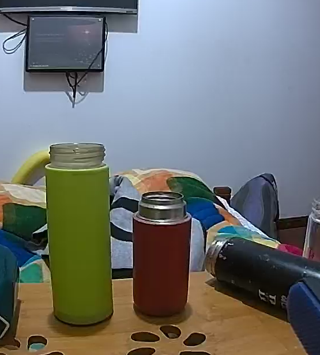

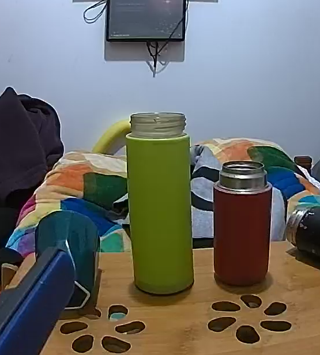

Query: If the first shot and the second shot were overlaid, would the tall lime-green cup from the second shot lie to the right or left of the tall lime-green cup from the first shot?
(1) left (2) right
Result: 2
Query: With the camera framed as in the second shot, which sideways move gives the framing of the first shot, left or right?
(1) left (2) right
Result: 2
